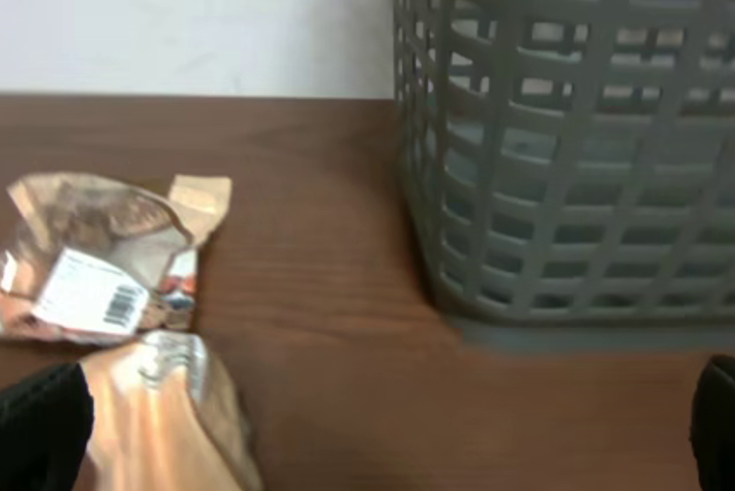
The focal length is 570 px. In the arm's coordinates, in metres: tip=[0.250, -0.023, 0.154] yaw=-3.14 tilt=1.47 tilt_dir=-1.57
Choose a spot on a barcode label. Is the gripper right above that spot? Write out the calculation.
Barcode label: pixel (92, 301)
Spot straight below the gripper: below the picture
Offset right in the picture ≈ -0.129 m
Offset up in the picture ≈ 0.155 m
Picture right, in the arm's axes = (cos(yaw), sin(yaw)) = (cos(-3.14), sin(-3.14)) = (-1.000, -0.002)
Picture up, in the arm's axes = (-sin(yaw), cos(yaw)) = (0.002, -1.000)
Move = offset right × picture right + offset up × picture up = -0.129 × (-1.000, -0.002) + 0.155 × (0.002, -1.000) = (0.129, -0.155) m
Goal = tip + move = (0.250, -0.023) + (0.129, -0.155) = (0.379, -0.178) m
Length of the move = √(0.129² + (-0.155)²) = 0.202 m
Lined up (within 0.02 m)? 0.202 ≥ 0.02, so no
